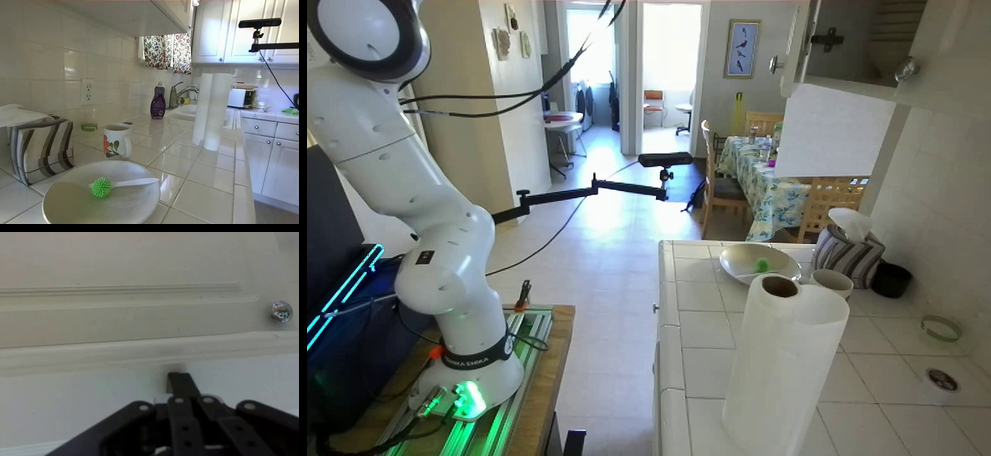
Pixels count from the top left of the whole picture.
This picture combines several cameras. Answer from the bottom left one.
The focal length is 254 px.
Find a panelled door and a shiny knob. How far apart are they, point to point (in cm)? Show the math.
Panelled door: pixel (85, 323), depth ≈ 31.3 cm
Shiny knob: pixel (281, 311), depth ≈ 35.6 cm
Offset across the image ≈ 26.9 cm
Depth offset = 35.6 − 31.3 = 4.3 cm
Straight-line distance = √(offset across the image² + depth offset²) = √(26.9² + 4.3²) = 27.2 cm
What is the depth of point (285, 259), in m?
0.815
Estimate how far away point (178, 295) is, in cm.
34.6
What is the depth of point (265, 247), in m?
0.393
